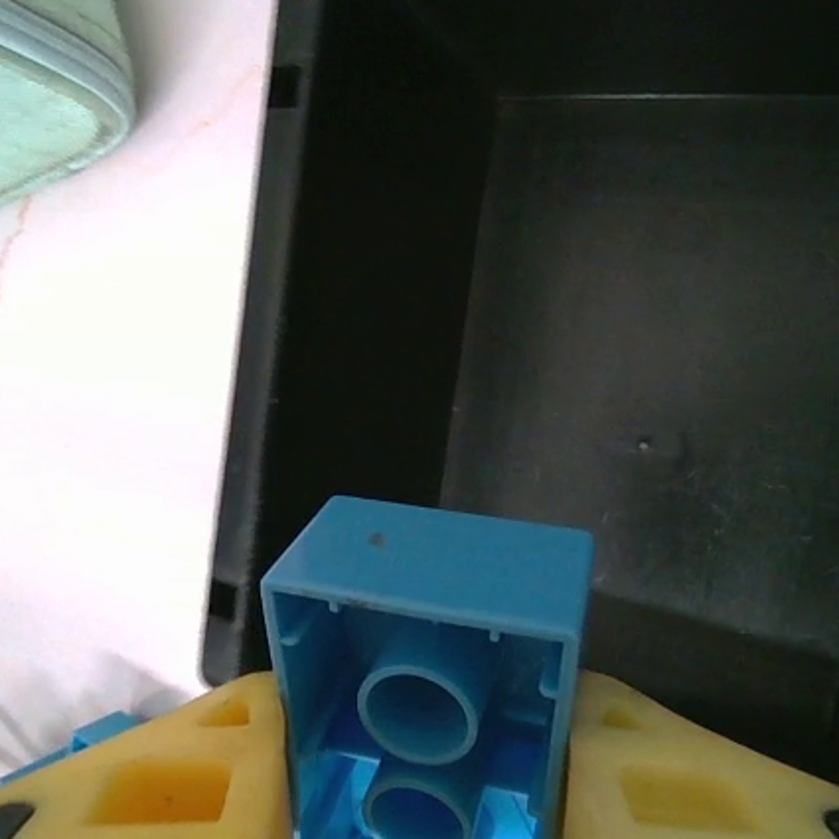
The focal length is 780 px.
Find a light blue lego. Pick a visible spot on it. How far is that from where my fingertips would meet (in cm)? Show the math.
Where the fingertips would meet: pixel (427, 721), depth ≈ 9.4 cm
Light blue lego: pixel (427, 626), depth ≈ 7.9 cm
Forward = object depth − fingertip depth = 7.9 − 9.4 = -1.5 cm
Right of the fingertips ≈ 0.0 cm
Down from the fingertips ≈ -1.5 cm
Distance = √(forward² + right² + down²) = √((-1.5)² + 0.0² + (-1.5)²) = 2.1 cm
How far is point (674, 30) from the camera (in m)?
0.144
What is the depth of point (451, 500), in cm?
20.1
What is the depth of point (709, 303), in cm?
17.1
